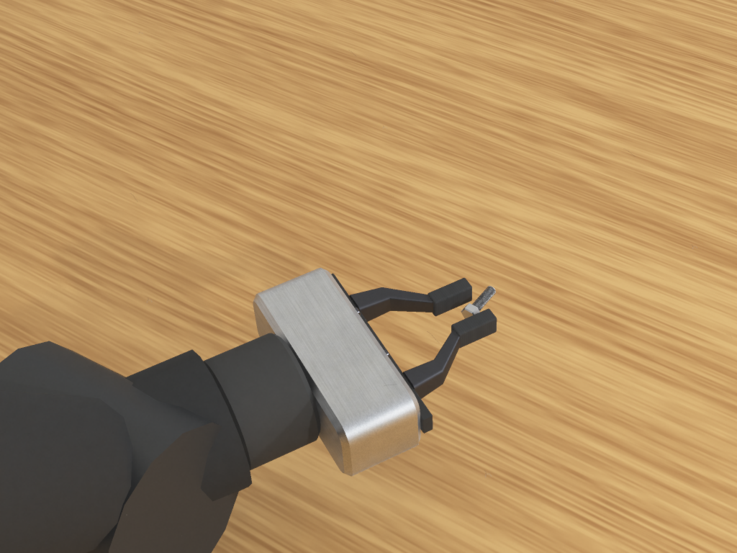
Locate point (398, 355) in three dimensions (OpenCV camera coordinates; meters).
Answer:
(0.019, 0.051, 0.867)

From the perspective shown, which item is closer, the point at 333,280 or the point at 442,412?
the point at 333,280

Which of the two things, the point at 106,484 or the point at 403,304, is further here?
the point at 403,304

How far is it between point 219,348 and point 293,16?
460 mm

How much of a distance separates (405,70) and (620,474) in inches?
19.15

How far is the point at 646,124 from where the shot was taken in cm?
108.3

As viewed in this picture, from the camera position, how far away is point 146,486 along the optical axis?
2.071 ft

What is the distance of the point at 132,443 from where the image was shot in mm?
637

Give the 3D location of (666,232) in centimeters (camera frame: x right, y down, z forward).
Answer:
(21.5, -3.2, 96.9)

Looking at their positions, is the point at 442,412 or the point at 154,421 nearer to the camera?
the point at 154,421

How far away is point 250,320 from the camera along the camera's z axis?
0.895 metres

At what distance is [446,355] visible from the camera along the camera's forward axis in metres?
0.724

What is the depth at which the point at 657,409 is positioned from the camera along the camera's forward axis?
2.711 feet

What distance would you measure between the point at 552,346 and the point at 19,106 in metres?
0.509

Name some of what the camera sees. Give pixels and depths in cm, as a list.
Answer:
- bolt (478,302): 75.2 cm

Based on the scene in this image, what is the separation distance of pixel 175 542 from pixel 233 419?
67 mm

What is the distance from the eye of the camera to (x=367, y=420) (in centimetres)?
68.0

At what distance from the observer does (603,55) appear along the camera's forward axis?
1.172 meters
